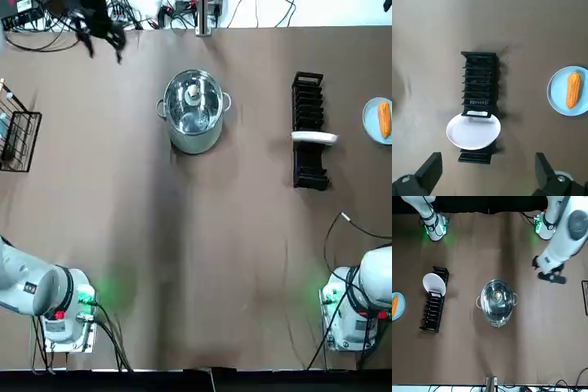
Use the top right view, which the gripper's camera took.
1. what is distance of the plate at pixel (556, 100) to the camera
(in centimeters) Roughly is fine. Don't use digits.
fifty-nine centimetres
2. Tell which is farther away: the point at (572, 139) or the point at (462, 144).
the point at (572, 139)
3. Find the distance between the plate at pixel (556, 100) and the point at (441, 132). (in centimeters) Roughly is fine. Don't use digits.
forty-eight centimetres
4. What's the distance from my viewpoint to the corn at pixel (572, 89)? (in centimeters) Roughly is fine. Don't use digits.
fifty-five centimetres
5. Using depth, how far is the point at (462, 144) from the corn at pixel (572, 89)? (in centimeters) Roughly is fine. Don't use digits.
forty-two centimetres
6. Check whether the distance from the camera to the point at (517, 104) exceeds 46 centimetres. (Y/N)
Y
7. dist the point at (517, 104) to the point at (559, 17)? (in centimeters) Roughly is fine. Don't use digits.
thirty-six centimetres
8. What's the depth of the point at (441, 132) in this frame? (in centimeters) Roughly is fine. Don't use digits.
sixty-seven centimetres
